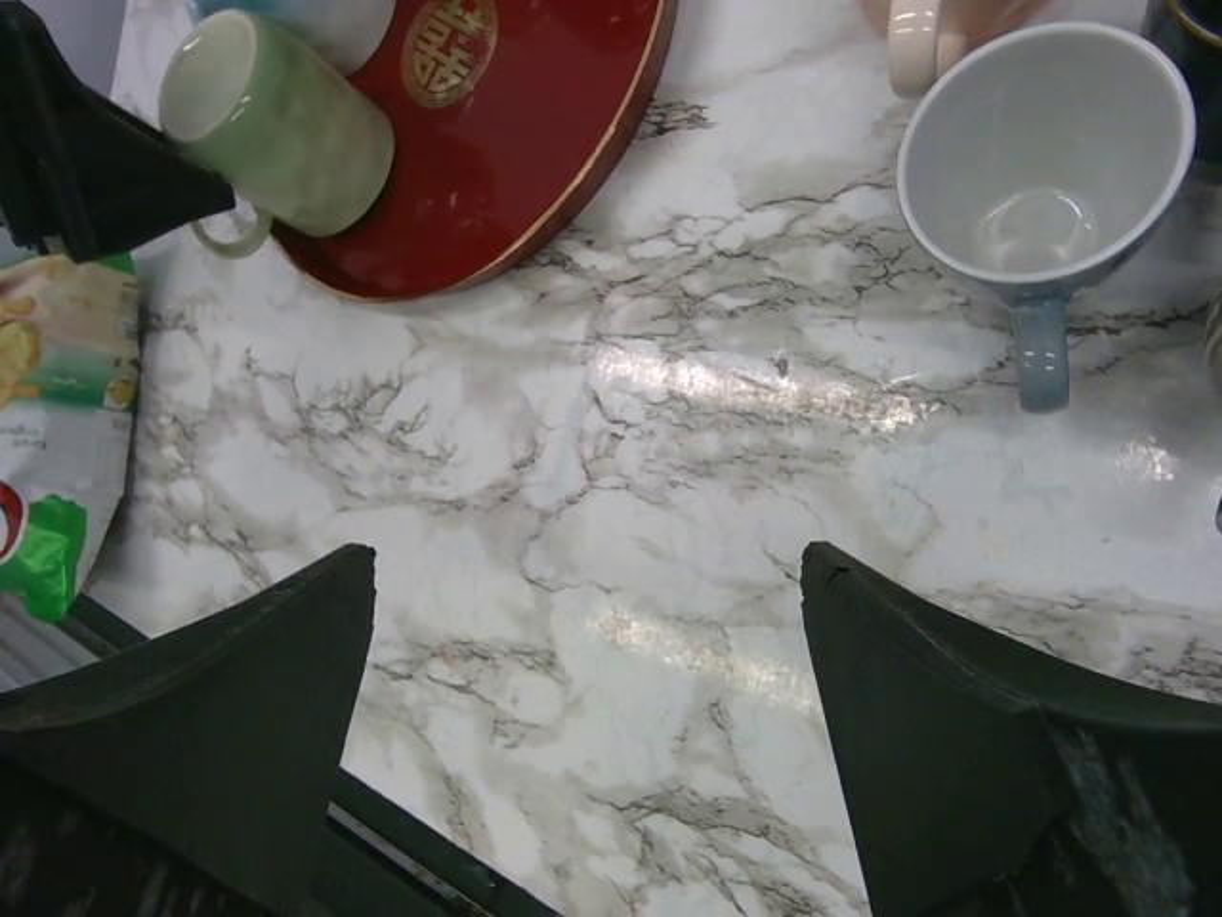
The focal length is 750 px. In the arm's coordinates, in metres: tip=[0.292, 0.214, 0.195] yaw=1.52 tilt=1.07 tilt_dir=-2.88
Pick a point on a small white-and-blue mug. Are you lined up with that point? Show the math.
Small white-and-blue mug: pixel (1045, 153)
Going straight down, the gripper lands at: (824, 553)
Offset right in the image ≈ 0.089 m
Offset up in the image ≈ 0.130 m
Image right, in the arm's axes = (cos(yaw), sin(yaw)) = (cos(1.52), sin(1.52)) = (0.051, 0.999)
Image up, in the arm's axes = (-sin(yaw), cos(yaw)) = (-0.999, 0.051)
Move = offset right × image right + offset up × image up = 0.089 × (0.051, 0.999) + 0.130 × (-0.999, 0.051) = (-0.125, 0.096) m
Goal = tip + move = (0.292, 0.214) + (-0.125, 0.096) = (0.167, 0.310) m
Length of the move = √((-0.125)² + 0.096²) = 0.158 m
Lined up (within 0.02 m)? 0.158 ≥ 0.02, so no
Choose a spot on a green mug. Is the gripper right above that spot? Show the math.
Green mug: pixel (256, 106)
Going straight down, the gripper lands at: (824, 553)
Offset right in the image ≈ -0.242 m
Offset up in the image ≈ 0.222 m
Image right, in the arm's axes = (cos(yaw), sin(yaw)) = (cos(1.52), sin(1.52)) = (0.051, 0.999)
Image up, in the arm's axes = (-sin(yaw), cos(yaw)) = (-0.999, 0.051)
Move = offset right × image right + offset up × image up = -0.242 × (0.051, 0.999) + 0.222 × (-0.999, 0.051) = (-0.234, -0.230) m
Goal = tip + move = (0.292, 0.214) + (-0.234, -0.230) = (0.058, -0.016) m
Length of the move = √((-0.234)² + (-0.230)²) = 0.328 m
Lined up (within 0.02 m)? 0.328 ≥ 0.02, so no
